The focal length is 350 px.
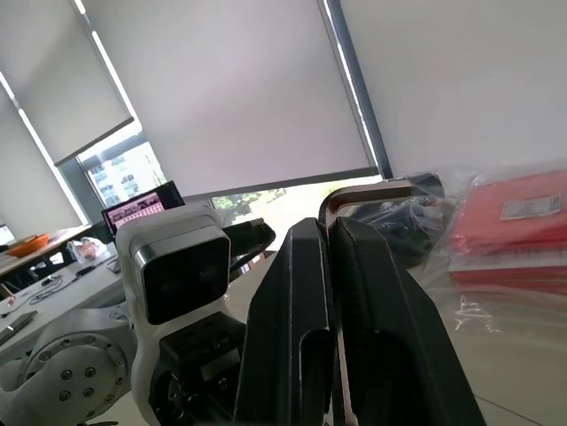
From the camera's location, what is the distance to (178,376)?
151mm

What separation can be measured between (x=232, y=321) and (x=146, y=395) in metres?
0.052

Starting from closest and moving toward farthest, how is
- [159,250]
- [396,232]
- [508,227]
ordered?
[159,250] → [508,227] → [396,232]

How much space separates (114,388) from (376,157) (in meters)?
0.934

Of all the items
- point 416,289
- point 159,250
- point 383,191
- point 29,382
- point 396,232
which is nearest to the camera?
point 416,289

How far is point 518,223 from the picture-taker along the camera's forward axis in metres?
0.424

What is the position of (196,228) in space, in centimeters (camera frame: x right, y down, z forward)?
(-3.7, 0.7, 15.5)

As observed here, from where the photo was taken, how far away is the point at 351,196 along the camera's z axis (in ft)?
0.327

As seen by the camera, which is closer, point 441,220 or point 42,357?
point 42,357

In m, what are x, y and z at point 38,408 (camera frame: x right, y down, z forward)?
(-0.135, 0.109, 0.193)

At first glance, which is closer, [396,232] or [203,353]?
[203,353]

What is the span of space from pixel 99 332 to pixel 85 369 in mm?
22

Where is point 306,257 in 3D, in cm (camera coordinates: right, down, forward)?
(0.5, 0.9, 7.3)

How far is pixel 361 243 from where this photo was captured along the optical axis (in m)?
0.075

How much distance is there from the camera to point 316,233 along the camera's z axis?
0.273 feet

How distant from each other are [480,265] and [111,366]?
1.346 ft

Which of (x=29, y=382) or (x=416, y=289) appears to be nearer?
(x=416, y=289)

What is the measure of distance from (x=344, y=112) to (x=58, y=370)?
96.1 cm

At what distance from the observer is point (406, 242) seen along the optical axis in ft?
1.796

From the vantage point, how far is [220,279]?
17.2 cm

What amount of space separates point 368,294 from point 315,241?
20mm

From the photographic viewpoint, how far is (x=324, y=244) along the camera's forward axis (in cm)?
8.2

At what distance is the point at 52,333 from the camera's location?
0.214 metres
